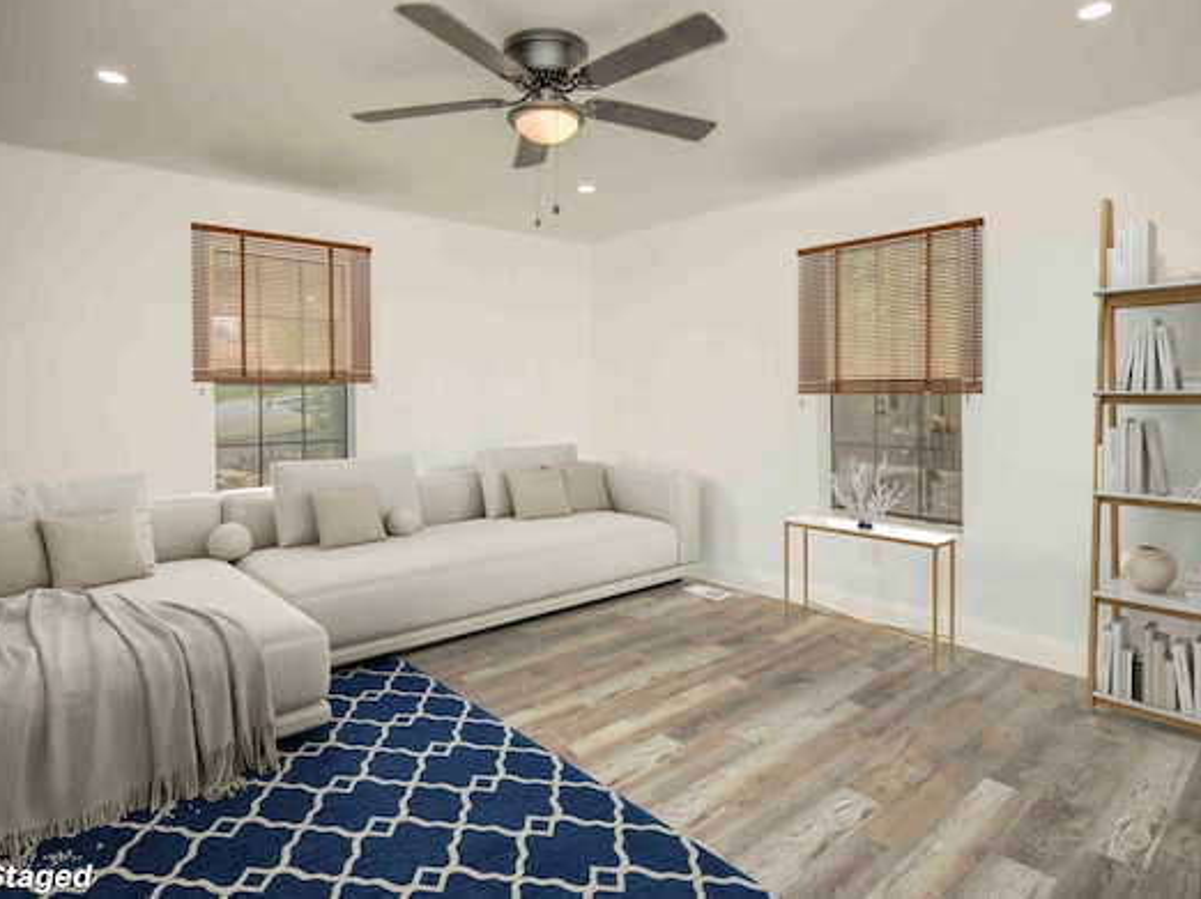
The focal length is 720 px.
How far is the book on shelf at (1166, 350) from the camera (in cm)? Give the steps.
Edge pixels: (1161, 317), (1170, 391)
Actual span ≈ 29.5 cm
Span in pixels = √((1170 − 1161)² + (391 − 317)²) = 75 px
Depth = focal length × actual span / span in pixels = 720 × 29.5 / 75 = 283.2 cm
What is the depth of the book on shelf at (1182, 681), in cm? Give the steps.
Edge pixels: (1180, 638), (1185, 715)
Actual span ≈ 30.1 cm
Span in pixels = √((1185 − 1180)² + (715 − 638)²) = 77 px
Depth = focal length × actual span / span in pixels = 720 × 30.1 / 77 = 281.5 cm
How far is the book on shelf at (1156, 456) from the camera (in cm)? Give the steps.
Edge pixels: (1153, 418), (1159, 495)
Actual span ≈ 31.2 cm
Span in pixels = √((1159 − 1153)² + (495 − 418)²) = 77 px
Depth = focal length × actual span / span in pixels = 720 × 31.2 / 77 = 291.7 cm
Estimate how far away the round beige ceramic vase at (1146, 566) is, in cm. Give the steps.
Edge pixels: (1120, 569), (1178, 569)
Actual span ≈ 23.5 cm
Span in pixels = 1178 − 1120 = 58 px
Depth = focal length × actual span / span in pixels = 720 × 23.5 / 58 = 291.7 cm
